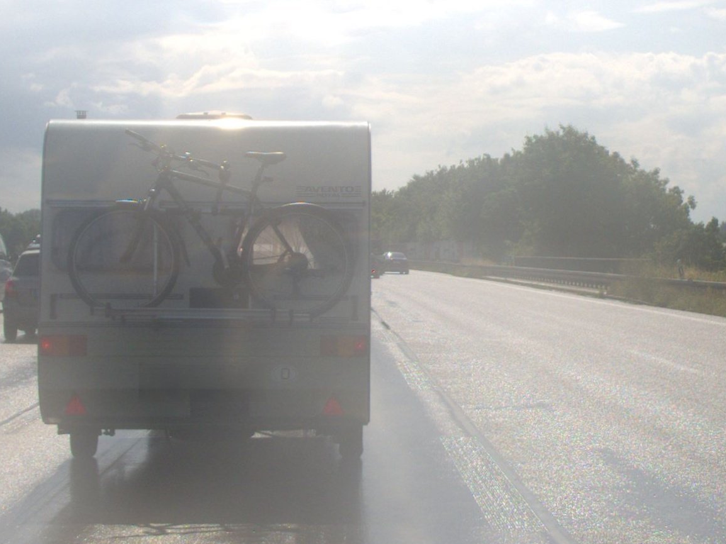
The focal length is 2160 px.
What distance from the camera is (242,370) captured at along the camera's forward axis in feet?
44.6

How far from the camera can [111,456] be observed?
13686 millimetres

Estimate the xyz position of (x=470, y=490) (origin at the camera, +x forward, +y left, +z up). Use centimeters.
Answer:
(1350, -67, -136)

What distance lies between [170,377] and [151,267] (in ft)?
2.32

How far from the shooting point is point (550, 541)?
38.3ft

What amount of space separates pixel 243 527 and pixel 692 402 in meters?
10.6

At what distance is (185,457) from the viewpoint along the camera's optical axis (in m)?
14.0

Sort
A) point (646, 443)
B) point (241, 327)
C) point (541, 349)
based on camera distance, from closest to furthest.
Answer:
point (241, 327) < point (646, 443) < point (541, 349)

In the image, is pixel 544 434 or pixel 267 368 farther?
pixel 544 434

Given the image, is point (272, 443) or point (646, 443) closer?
point (272, 443)

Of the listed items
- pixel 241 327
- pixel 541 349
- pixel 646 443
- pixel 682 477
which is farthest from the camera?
pixel 541 349

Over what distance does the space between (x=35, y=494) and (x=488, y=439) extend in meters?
4.92

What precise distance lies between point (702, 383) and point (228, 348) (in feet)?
40.2

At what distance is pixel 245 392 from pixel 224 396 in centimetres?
14

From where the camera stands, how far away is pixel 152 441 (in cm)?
1386

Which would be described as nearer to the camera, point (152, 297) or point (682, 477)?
point (152, 297)

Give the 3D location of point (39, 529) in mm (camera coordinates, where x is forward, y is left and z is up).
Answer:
(13624, 2040, -1618)

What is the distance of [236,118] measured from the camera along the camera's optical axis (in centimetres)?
1471

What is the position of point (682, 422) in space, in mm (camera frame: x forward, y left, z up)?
(19183, -2845, -1338)

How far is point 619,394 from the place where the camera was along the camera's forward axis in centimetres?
2278

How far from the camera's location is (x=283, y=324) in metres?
13.3

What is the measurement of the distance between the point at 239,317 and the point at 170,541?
91.3 inches

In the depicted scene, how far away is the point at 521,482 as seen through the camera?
46.4 ft
